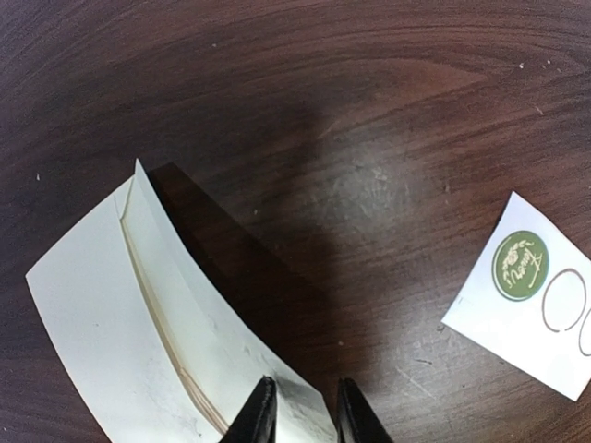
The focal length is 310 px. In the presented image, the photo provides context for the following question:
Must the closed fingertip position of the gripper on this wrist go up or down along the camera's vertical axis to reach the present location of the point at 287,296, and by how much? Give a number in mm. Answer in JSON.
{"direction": "up", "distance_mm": 25}

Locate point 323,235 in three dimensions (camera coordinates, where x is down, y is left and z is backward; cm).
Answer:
(0.2, -0.8, -12.7)

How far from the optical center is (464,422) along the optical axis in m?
0.12

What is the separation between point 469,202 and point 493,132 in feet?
0.12

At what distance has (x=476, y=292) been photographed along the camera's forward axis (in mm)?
121

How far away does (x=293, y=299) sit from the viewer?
12.8 centimetres

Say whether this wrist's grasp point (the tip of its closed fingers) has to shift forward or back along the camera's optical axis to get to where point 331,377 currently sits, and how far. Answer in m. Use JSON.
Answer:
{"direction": "forward", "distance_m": 0.034}

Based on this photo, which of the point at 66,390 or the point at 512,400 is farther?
the point at 66,390

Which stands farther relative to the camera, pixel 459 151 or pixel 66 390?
pixel 66 390

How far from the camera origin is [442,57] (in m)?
0.12

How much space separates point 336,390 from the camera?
127mm

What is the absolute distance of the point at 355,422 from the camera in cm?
6.6

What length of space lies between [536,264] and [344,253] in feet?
0.30

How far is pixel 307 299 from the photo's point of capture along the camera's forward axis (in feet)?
0.42

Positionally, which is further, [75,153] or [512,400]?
[75,153]

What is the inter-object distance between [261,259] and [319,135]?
58 mm

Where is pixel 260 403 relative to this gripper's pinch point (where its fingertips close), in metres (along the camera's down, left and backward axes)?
(-0.006, 0.013, 0.018)

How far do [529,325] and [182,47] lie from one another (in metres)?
0.22

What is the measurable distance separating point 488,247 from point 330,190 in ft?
0.24

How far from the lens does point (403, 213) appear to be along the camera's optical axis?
4.87 inches

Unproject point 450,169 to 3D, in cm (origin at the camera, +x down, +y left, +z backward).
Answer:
(-2.6, -6.3, -12.2)

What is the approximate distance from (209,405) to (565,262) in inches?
7.48

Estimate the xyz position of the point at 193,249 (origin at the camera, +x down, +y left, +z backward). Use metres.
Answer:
(0.008, 0.049, -0.132)

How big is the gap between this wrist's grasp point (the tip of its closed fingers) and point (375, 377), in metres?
0.05

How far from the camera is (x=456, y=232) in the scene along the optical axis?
12.2 cm
